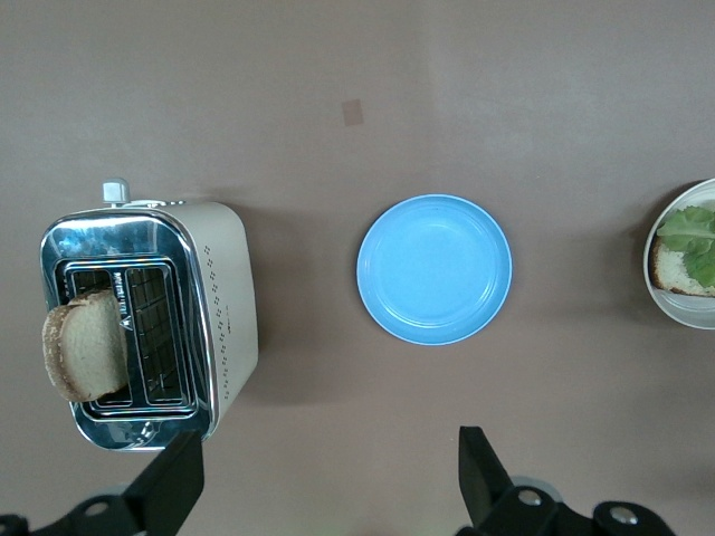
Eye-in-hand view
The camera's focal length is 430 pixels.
Moving the blue plate at (436, 257) toward the slice: is that a move to the left or to the right in this view?
Left.

Which way do you shift the gripper sideways to widen the gap between it and the toaster?
Right.

